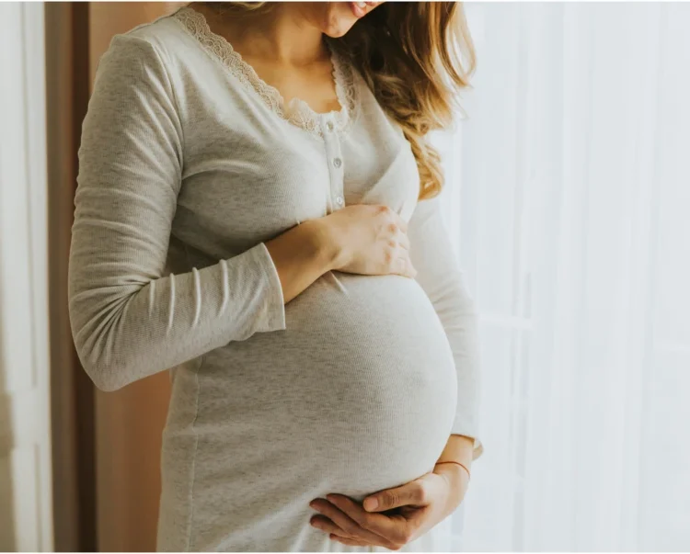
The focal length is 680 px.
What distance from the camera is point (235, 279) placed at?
2.76ft

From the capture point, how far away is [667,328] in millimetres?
1149

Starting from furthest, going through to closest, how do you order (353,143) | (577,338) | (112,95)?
(577,338), (353,143), (112,95)

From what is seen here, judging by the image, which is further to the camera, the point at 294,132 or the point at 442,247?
the point at 442,247

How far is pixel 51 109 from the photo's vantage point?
54.3 inches

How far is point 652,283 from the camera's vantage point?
1.15m

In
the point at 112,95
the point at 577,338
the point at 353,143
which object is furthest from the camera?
the point at 577,338

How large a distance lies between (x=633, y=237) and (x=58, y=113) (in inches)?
44.6

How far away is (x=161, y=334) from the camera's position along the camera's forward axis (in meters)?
0.81

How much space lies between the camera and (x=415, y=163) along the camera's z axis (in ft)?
3.59

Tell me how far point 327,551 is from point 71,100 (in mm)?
1041

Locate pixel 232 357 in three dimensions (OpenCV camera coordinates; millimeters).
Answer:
(-153, 110, 920)

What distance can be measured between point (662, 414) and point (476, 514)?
430mm

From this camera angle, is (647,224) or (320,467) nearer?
(320,467)

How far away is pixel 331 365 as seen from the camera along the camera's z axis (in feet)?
2.90

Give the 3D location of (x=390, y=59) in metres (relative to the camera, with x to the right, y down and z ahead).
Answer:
(0.08, -0.39, 1.22)

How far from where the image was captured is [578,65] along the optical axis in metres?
1.21

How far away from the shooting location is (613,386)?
1.20 m

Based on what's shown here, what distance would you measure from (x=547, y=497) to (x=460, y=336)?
388mm

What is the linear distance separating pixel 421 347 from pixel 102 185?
18.4 inches

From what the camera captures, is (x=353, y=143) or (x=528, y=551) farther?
(x=528, y=551)

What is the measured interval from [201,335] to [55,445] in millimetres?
798

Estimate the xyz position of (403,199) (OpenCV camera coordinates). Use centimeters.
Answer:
(9, -12, 106)
